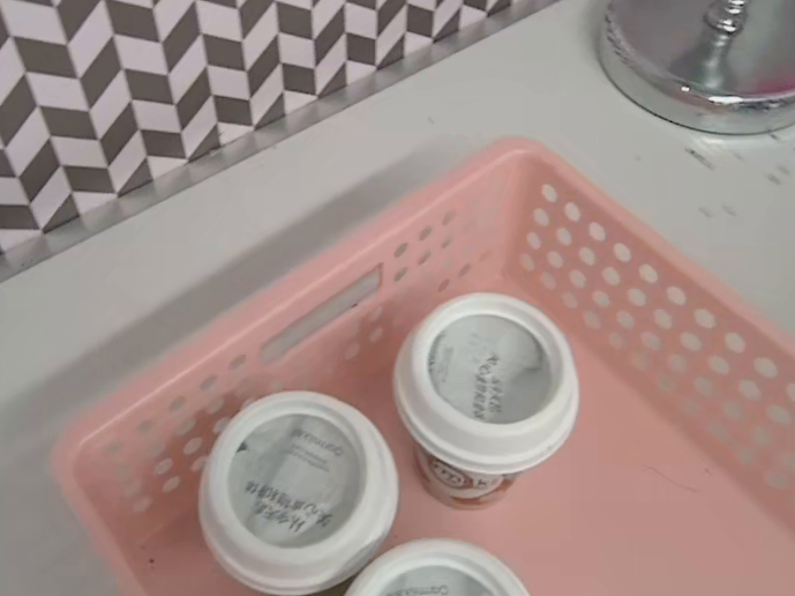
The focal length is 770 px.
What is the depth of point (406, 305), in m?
0.389
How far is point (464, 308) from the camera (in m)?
0.321
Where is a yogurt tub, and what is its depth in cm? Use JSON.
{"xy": [485, 360], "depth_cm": 31.7}
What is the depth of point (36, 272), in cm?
44.8
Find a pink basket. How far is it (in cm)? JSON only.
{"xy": [785, 586], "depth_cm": 33.0}
